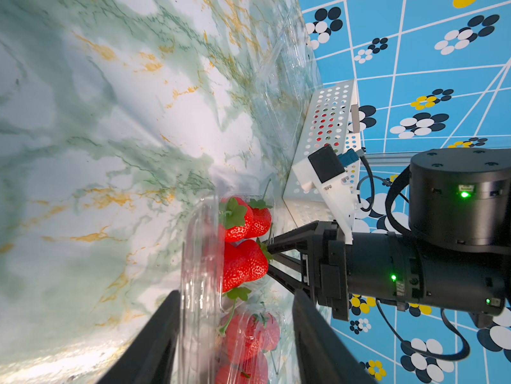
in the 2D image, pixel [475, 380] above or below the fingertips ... Below
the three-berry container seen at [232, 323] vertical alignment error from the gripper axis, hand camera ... Down by 13.6 centimeters
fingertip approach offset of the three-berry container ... 7.4 centimeters
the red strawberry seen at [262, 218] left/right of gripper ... Right
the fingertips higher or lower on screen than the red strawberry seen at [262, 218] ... Lower
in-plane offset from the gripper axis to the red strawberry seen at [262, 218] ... Right by 3.3 centimeters, down by 5.5 centimeters
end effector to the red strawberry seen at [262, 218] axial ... 13.5 centimeters
